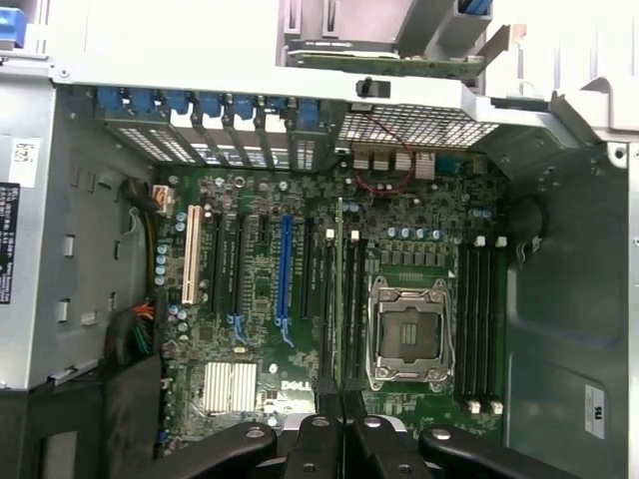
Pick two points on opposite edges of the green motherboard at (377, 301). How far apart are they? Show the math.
Actual size ≈ 30.3 cm
Edge pixels: (169, 308), (503, 298)
Size in the image = √((503 − 169)² + (308 − 298)²) = 334 px
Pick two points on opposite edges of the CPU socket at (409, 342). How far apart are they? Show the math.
Actual size ≈ 8.3 cm
Edge pixels: (409, 288), (409, 381)
Size in the image = 381 − 288 = 93 px
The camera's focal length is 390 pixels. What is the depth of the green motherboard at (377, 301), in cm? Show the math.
Depth = focal length × actual size ÷ size in the image = 390 × 30.3 ÷ 334 = 35.4 cm
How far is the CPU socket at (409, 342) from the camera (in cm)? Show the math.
Depth = focal length × actual size ÷ size in the image = 390 × 8.3 ÷ 93 = 34.8 cm
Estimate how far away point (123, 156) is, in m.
0.294
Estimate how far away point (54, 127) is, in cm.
21.2
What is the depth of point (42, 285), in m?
0.211
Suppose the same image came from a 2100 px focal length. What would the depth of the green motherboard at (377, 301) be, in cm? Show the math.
Depth = focal length × actual size ÷ size in the image = 2100 × 30.3 ÷ 334 = 190.5 cm
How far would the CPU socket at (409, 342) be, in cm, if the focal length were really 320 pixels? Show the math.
Depth = focal length × actual size ÷ size in the image = 320 × 8.3 ÷ 93 = 28.6 cm
